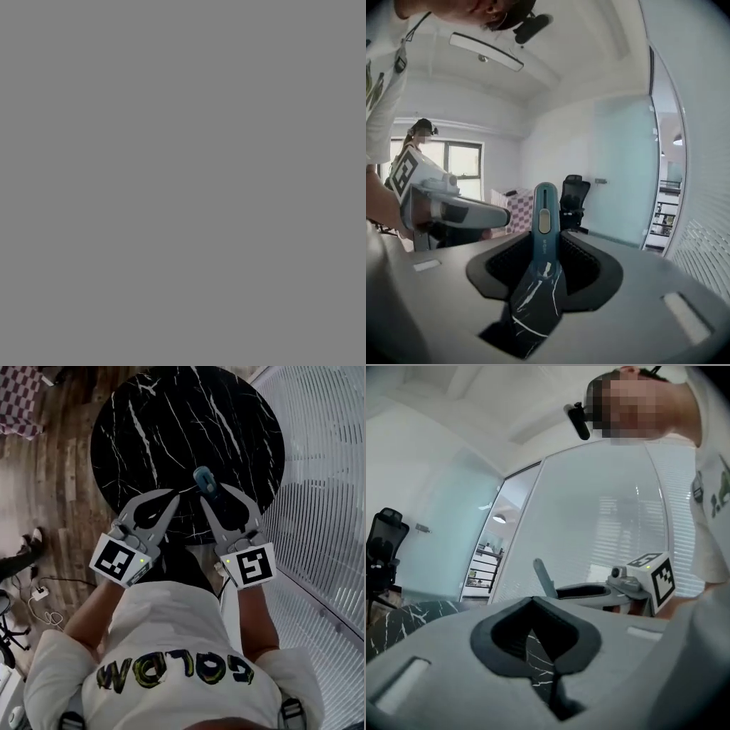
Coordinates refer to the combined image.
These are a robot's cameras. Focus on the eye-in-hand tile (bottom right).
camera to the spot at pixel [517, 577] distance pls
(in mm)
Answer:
About 822 mm from the camera.
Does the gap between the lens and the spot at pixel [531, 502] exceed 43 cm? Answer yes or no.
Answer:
yes
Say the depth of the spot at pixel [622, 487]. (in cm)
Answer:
60.2 cm or so.
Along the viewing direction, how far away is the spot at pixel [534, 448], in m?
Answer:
1.424 m.
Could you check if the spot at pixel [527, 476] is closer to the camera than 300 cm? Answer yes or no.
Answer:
yes
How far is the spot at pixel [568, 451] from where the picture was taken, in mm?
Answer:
969 mm from the camera.
